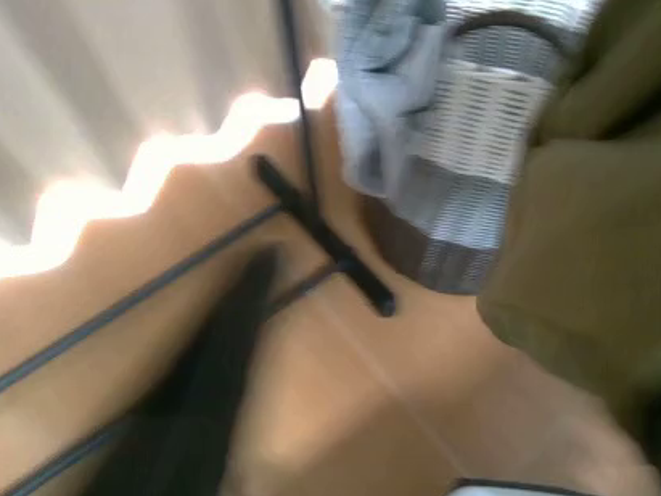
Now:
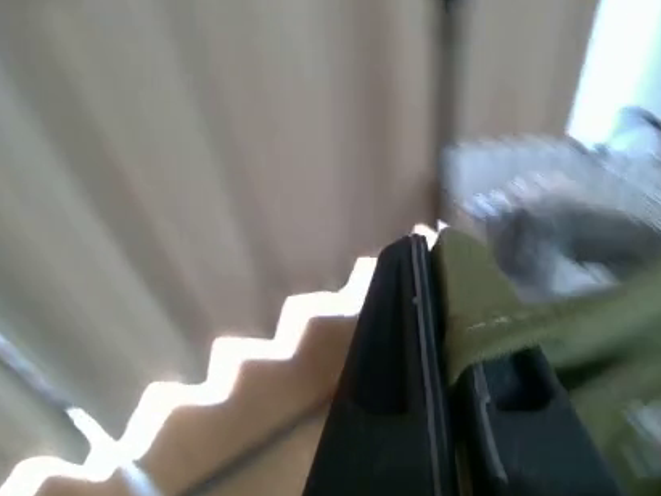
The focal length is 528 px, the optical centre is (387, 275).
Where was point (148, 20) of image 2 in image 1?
out of view
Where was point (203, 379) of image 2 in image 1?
[27, 239]
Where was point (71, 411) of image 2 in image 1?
out of view
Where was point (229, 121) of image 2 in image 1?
out of view
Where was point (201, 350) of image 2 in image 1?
[14, 202]
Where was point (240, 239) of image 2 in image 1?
[22, 37]
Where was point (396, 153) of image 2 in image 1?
out of view
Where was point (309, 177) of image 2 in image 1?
out of view
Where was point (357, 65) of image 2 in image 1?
out of view
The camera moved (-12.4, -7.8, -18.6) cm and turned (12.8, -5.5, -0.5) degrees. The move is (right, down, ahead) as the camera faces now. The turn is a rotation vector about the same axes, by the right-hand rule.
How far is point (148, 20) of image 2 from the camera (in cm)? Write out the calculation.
Match in image 1: out of view, so can't triangulate
Estimated depth ≈ 62.7 cm
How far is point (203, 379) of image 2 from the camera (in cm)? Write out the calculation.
Match in image 1: (27, 239)
Lens distortion: small
Without the rotation = (27, 239) rotated by (-12.8, 5.5, 0.5) degrees = (94, 354)
Disparity in x = 94 - 203 = -109 px
Pixels from centre = 94 - 387 = -293 px
Depth = (focal length · move right - pixels from centre · move ahead) / disparity = (528 · (-12.4) - (-293) · (-18.6)) / (-109) = (-6547.2 - 5449.8) / (-109) = -11997 / (-109) = 110.1 cm
